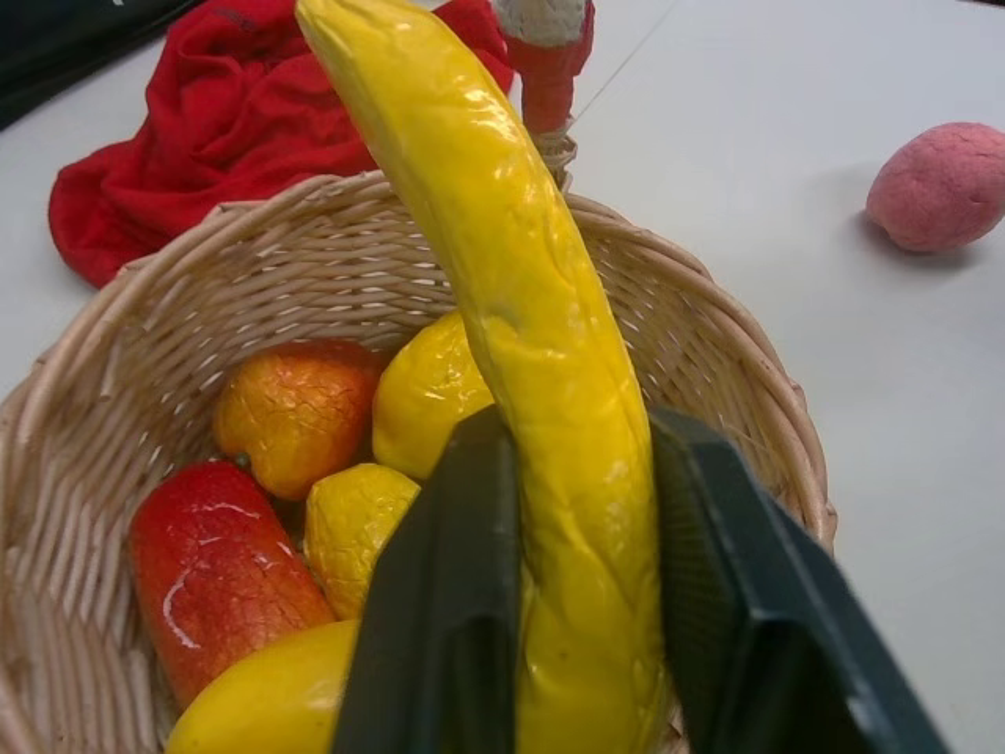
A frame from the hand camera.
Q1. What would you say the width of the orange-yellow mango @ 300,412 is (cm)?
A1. From the image, the width of the orange-yellow mango @ 300,412 is estimated at 5.3 centimeters.

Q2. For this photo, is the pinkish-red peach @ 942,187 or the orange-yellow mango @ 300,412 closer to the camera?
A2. For the pinkish-red peach @ 942,187 versus the orange-yellow mango @ 300,412, closer to the camera is the orange-yellow mango.

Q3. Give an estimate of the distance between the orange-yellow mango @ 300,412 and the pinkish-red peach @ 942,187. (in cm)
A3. Measured in 3D, the distance from the orange-yellow mango @ 300,412 to the pinkish-red peach @ 942,187 is 29.7 centimeters.

